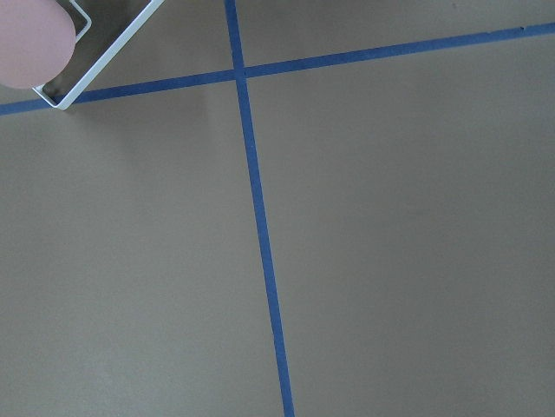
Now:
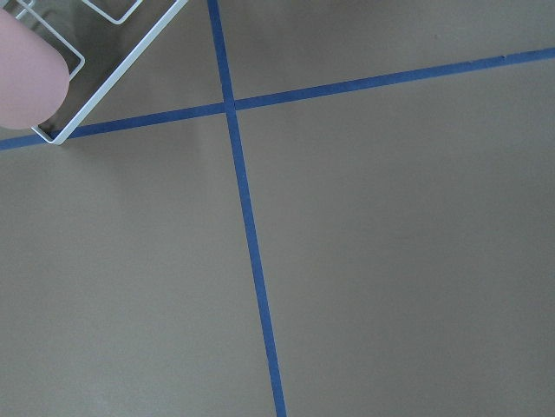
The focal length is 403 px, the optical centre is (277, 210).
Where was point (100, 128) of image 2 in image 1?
[105, 93]
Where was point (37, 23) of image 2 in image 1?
out of view
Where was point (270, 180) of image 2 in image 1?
[279, 151]
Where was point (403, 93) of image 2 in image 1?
[419, 63]
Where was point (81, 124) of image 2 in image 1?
[86, 89]
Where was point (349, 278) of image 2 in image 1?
[358, 253]
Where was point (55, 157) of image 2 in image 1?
[60, 123]
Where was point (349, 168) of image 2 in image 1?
[361, 140]
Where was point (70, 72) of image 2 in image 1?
[77, 33]
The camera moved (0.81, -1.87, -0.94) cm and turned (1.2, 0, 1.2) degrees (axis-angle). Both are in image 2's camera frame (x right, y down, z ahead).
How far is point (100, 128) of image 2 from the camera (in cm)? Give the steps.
Same point in image 1: (105, 93)
Lens distortion: small
Corrected for the turn = (105, 93) rotated by (-1.2, 0, -1.2) degrees = (104, 106)
Parallax in y = 106 - 128 = -22 px
Pixels from centre = 106 - 210 = -104 px
Depth = (focal length * move down - pixels from centre * move ahead) / parallax = (403 * (-1.87) - (-104) * (-0.94)) / (-22) = (-753.61 - 97.76) / (-22) = -851.37 / (-22) = 38.7 cm
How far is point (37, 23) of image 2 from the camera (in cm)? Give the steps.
Same point in image 1: out of view, so can't triangulate
Estimated depth ≈ 38.3 cm
